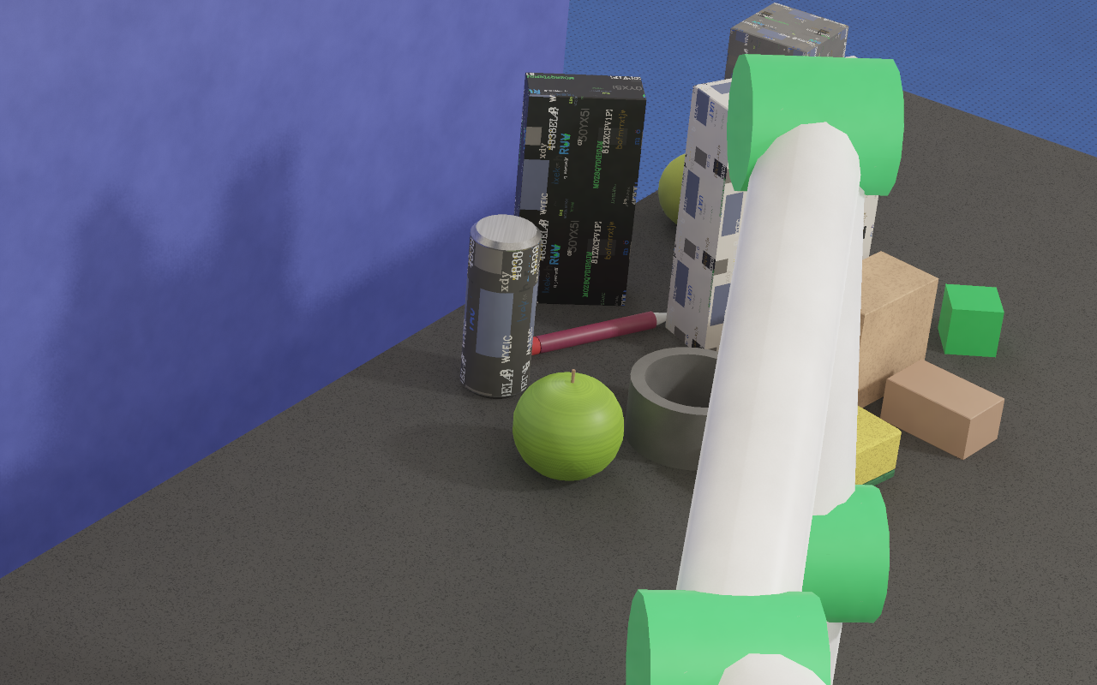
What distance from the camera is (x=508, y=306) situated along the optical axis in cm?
194.4

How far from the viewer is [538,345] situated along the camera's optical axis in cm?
204.2

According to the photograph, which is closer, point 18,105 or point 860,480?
point 860,480

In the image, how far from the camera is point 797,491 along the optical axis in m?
1.343

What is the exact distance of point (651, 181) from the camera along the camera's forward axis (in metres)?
3.797

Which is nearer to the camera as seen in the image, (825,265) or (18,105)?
(825,265)

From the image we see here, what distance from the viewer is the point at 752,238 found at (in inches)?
57.23

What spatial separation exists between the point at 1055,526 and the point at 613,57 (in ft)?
7.748

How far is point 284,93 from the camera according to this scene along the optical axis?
2403 millimetres

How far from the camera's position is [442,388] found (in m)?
1.995

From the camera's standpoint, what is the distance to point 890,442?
1911mm

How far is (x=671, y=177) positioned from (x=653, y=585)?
530mm

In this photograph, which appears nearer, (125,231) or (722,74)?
(125,231)

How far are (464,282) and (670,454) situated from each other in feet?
2.937

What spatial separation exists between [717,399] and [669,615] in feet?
0.520

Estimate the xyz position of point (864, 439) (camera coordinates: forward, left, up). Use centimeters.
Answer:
(190.1, -22.8, -7.0)

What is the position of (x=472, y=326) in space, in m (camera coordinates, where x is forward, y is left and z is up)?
(1.962, 0.057, 0.012)
